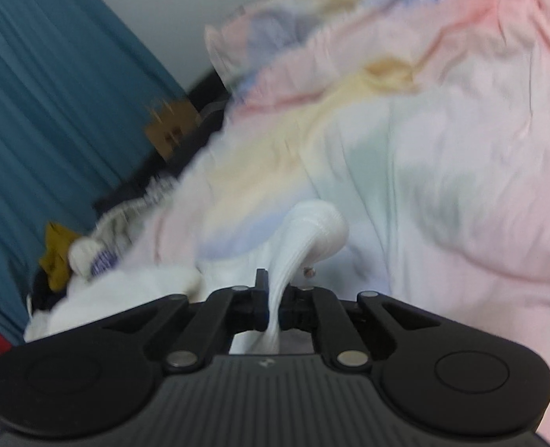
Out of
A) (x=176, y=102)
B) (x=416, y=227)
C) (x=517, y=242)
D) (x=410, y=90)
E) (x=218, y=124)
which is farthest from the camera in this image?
(x=176, y=102)

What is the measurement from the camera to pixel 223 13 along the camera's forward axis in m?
1.106

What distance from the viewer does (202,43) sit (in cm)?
131.6

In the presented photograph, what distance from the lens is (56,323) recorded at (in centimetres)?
34.0

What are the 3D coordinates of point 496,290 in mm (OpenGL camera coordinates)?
(149, -47, -151)

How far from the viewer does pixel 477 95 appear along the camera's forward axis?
23.6 centimetres

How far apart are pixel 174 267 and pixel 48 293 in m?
0.977

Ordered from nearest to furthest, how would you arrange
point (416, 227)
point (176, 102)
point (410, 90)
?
point (416, 227) < point (410, 90) < point (176, 102)

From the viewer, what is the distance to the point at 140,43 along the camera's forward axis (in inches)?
56.21

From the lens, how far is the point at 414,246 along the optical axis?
0.213 metres

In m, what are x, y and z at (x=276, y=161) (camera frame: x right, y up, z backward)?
(0.003, 0.085, -0.396)

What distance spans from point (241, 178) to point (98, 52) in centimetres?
160.6

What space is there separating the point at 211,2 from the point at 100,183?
42.98 inches

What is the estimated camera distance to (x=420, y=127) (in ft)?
0.828

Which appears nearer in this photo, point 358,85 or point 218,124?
point 358,85

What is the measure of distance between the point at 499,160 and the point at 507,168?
0.011m

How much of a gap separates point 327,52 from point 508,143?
0.372 metres

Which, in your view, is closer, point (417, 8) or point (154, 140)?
point (417, 8)

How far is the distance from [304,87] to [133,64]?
1.510 metres

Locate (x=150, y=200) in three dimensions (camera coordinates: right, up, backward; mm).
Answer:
(-495, 87, -1088)

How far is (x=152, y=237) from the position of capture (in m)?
0.489

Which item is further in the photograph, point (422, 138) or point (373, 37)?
point (373, 37)

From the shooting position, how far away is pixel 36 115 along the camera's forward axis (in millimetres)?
1070
